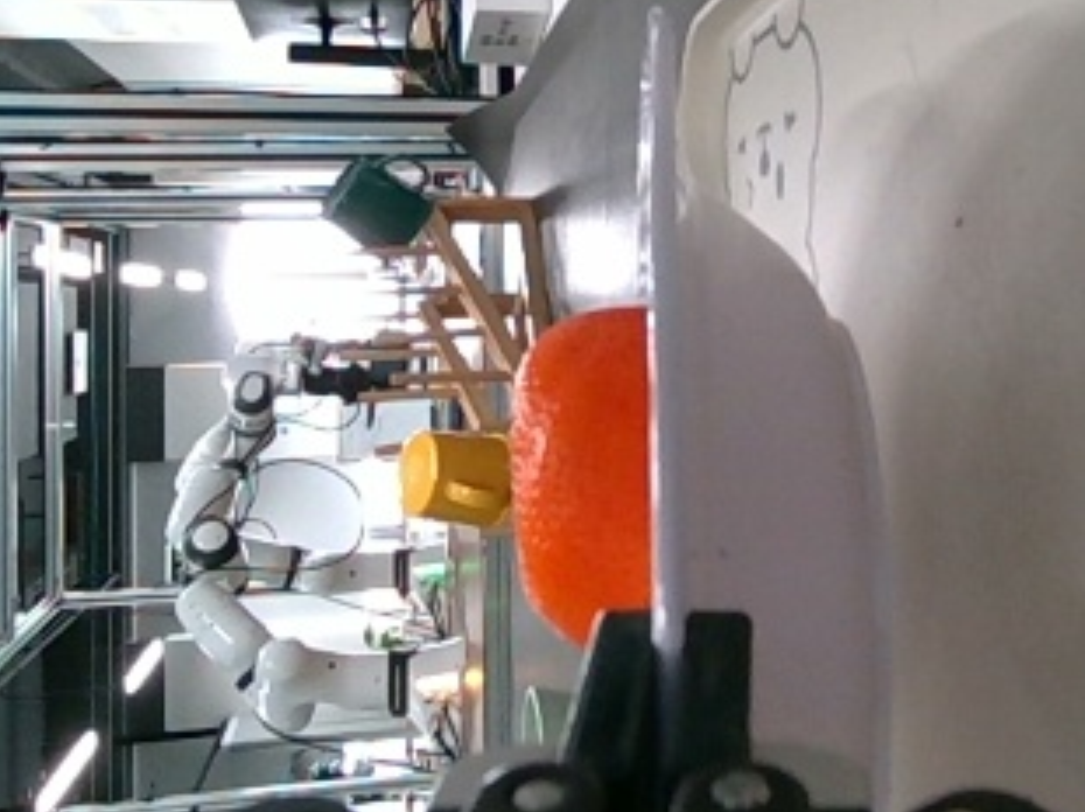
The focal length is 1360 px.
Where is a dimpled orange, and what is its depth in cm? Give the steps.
Pixel: (579, 386)
Opposite edges: (581, 313), (581, 642)
Size in the image = 642 - 313 = 329 px
Actual size ≈ 5.8 cm
Distance = focal length · actual size / size in the image = 1360 · 5.8 / 329 = 24.0 cm
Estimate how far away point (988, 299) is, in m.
0.245
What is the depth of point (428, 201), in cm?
115.6
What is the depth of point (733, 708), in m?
0.135
